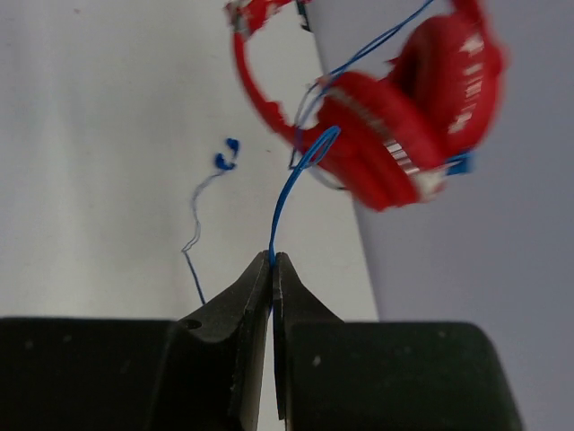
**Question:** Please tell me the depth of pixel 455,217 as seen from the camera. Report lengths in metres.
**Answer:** 0.593m

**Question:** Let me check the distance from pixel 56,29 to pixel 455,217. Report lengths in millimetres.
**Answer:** 644mm

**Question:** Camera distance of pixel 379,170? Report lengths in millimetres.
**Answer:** 198mm

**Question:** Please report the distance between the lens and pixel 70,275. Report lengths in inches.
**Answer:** 15.2in

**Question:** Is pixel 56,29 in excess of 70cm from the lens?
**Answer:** No

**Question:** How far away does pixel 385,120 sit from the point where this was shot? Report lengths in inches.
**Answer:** 7.4in

